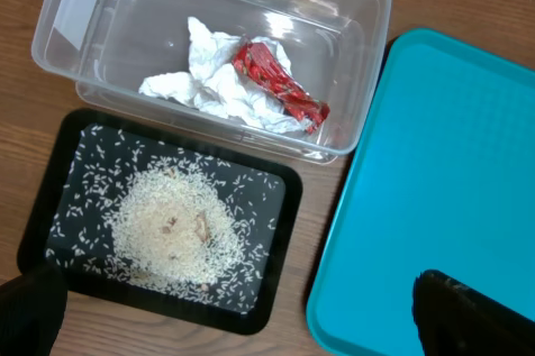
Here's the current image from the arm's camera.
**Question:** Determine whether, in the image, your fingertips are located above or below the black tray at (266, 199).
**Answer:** Below

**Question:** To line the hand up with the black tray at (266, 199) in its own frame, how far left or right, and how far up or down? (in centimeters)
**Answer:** 3.0 cm right and 16.7 cm down

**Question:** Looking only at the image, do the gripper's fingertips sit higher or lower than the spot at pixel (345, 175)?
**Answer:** Lower

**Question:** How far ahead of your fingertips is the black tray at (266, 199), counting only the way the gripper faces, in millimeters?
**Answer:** Approx. 298 mm

